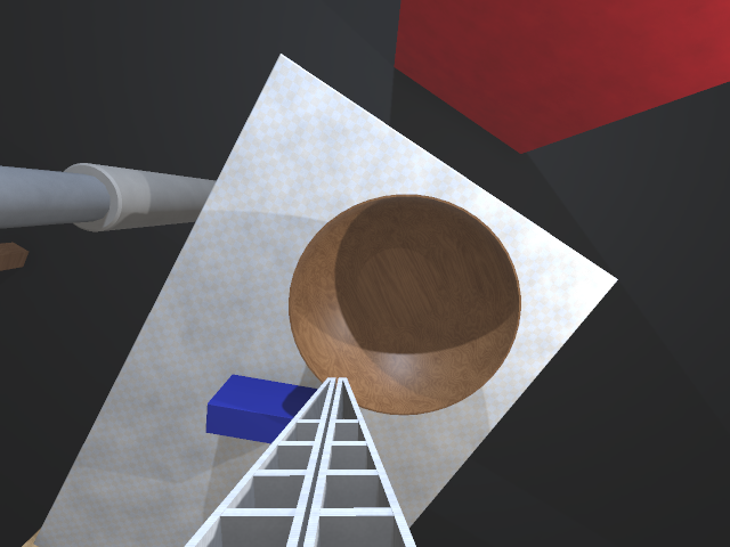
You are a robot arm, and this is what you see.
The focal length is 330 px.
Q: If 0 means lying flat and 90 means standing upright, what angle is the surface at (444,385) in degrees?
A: 70 degrees
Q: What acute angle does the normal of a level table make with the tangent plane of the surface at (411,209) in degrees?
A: 29 degrees
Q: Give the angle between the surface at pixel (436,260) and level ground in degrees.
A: 39 degrees
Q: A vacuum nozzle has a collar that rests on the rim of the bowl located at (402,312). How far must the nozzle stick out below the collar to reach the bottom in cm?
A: 10.4 cm
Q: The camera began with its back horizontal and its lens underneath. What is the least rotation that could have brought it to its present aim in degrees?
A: 12 degrees
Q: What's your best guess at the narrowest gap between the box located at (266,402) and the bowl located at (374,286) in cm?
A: 7.1 cm
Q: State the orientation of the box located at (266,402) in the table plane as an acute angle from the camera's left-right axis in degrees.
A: 9 degrees
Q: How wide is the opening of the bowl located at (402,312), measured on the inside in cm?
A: 24.9 cm
